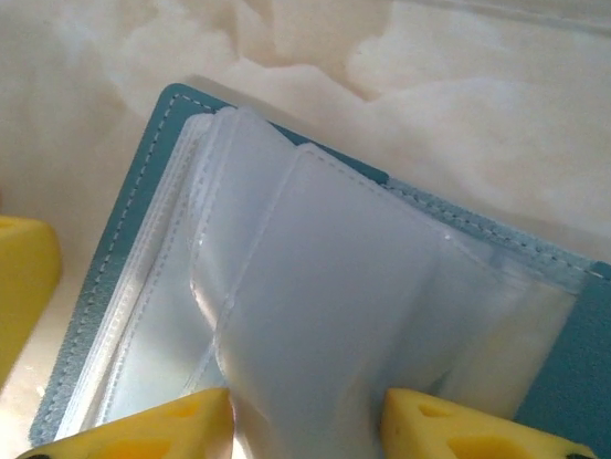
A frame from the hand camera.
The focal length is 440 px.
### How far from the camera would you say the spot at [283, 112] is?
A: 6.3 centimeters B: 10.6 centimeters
B: 10.6 centimeters

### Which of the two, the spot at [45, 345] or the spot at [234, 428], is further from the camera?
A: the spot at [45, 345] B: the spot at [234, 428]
A: the spot at [45, 345]

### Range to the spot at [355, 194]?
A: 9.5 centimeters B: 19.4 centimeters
A: 9.5 centimeters

